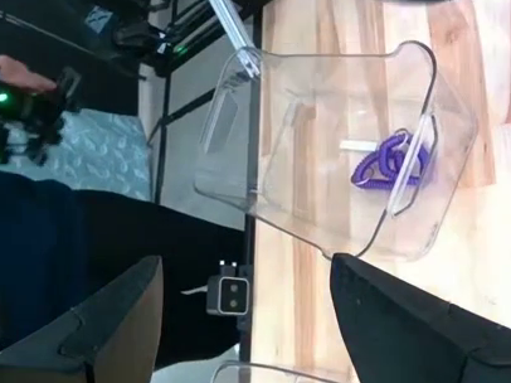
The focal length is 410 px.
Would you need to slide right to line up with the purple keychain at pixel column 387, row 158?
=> Yes
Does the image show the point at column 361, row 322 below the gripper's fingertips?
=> Yes.
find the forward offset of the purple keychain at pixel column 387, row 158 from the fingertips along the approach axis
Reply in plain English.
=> To be level with the purple keychain at pixel column 387, row 158, the gripper must still advance 28.6 cm.
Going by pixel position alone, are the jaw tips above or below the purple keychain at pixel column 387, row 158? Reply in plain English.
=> The jaw tips appear below the purple keychain at pixel column 387, row 158 in the frame.
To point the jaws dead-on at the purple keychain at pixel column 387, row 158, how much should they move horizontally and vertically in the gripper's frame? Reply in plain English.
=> Aligning the claw with the purple keychain at pixel column 387, row 158 in the tool frame takes 15.2 cm right and 3.7 cm down.
